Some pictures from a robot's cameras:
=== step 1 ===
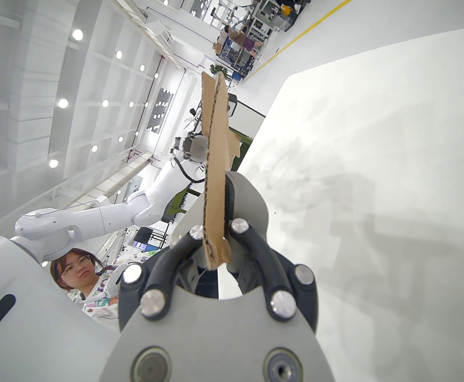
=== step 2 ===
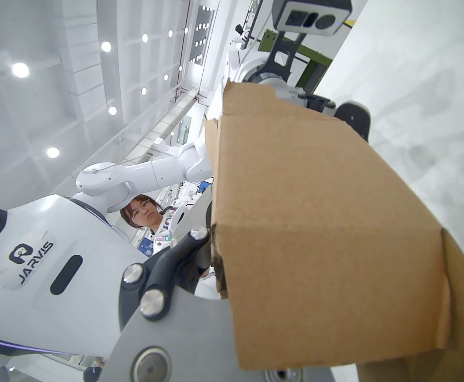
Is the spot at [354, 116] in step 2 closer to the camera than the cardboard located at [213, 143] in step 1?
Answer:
no
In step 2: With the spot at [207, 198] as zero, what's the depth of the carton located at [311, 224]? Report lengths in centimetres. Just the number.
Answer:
-5.1
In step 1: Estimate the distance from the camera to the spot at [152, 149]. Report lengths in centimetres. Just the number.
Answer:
630.7
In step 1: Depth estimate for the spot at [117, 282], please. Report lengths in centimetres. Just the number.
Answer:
76.0
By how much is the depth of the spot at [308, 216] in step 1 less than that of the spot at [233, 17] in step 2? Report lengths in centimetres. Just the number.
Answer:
398.2
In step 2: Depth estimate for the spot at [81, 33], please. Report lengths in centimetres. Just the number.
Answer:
304.8
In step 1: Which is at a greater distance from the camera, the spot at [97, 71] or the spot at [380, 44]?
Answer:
spot at [97, 71]
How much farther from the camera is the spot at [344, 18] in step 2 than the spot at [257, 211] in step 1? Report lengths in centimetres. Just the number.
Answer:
4.6
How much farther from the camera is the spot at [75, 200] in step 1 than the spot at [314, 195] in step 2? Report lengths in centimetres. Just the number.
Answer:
425.3
